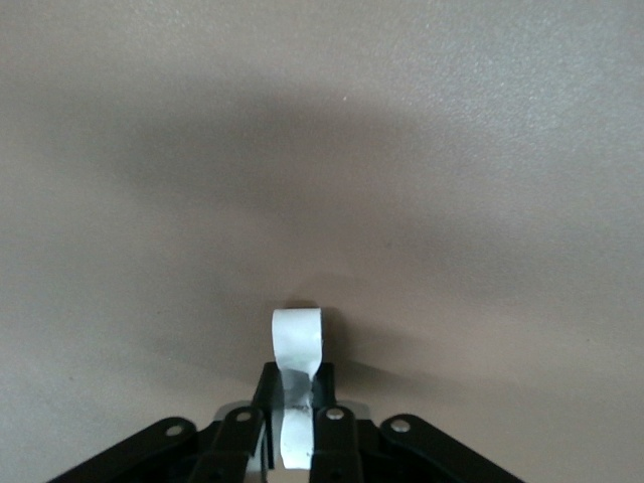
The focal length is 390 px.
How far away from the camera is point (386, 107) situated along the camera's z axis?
0.416 ft

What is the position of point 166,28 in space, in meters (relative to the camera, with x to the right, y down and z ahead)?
(-0.052, -0.071, 0.128)

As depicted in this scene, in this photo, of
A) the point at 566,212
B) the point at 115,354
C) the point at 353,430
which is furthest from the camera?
the point at 115,354

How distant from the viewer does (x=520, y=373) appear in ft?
0.490

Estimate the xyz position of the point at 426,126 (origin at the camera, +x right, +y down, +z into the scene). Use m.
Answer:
(0.033, -0.038, 0.127)

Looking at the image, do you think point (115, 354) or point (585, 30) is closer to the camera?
point (585, 30)

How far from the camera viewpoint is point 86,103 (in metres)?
0.139

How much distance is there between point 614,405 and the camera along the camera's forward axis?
0.488 feet

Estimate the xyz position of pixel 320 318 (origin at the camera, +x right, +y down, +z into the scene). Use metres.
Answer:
(-0.002, 0.028, 0.144)

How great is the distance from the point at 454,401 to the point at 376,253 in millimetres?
71

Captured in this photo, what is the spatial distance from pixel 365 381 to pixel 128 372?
106 mm

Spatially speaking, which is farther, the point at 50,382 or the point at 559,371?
the point at 50,382

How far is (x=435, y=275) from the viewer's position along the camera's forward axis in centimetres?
14.2

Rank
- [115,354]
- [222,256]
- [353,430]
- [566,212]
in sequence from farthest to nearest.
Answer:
[115,354] → [222,256] → [566,212] → [353,430]

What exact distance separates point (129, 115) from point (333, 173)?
76 mm

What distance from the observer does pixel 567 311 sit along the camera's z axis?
139mm

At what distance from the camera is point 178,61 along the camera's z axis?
131 mm

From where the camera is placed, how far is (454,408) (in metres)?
0.158

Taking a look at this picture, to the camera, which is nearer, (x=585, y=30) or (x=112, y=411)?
(x=585, y=30)

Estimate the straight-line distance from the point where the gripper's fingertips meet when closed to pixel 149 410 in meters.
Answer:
0.074

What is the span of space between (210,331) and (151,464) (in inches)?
2.61

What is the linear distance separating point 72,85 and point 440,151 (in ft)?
0.430

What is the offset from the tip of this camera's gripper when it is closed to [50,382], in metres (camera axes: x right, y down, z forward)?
(-0.118, 0.006, 0.017)

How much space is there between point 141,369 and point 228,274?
2.57 inches

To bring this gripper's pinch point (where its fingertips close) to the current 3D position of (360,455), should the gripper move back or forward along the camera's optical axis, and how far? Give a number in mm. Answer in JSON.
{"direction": "back", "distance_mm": 61}

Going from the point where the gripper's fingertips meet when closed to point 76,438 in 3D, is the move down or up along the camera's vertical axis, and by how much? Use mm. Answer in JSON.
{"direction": "down", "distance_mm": 36}

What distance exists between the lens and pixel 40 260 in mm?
162
